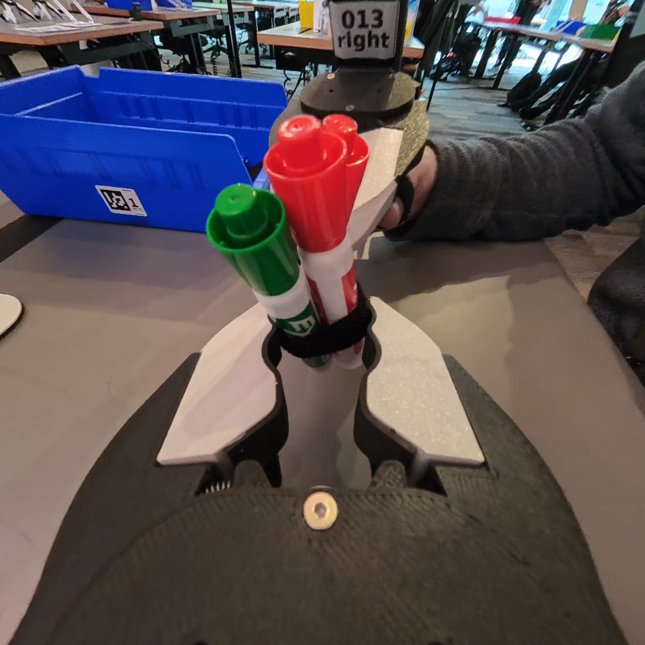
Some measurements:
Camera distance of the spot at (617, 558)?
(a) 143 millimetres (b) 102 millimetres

a

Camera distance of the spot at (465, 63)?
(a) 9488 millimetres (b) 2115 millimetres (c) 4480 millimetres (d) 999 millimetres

c

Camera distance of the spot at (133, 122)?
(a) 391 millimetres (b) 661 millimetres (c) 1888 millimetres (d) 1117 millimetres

a

